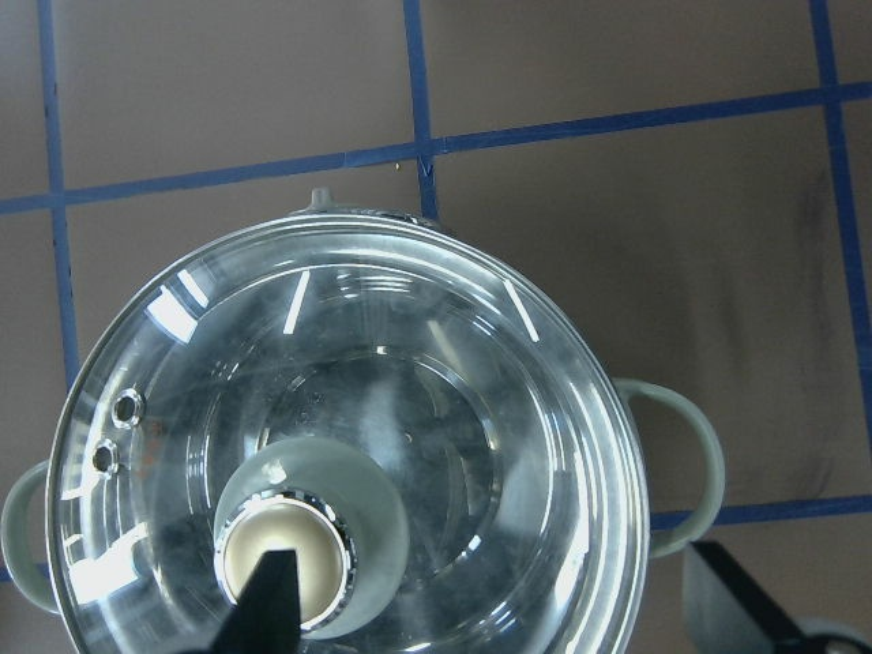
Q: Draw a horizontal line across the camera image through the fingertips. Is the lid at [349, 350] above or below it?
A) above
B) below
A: A
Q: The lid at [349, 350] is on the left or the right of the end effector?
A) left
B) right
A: A
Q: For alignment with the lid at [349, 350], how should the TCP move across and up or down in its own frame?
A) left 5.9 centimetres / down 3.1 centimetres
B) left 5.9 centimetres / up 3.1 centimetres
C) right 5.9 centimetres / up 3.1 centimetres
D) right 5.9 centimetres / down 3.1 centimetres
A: B
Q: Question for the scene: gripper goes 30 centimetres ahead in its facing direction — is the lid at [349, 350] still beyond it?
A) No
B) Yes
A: A
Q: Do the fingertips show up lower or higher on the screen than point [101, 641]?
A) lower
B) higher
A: B
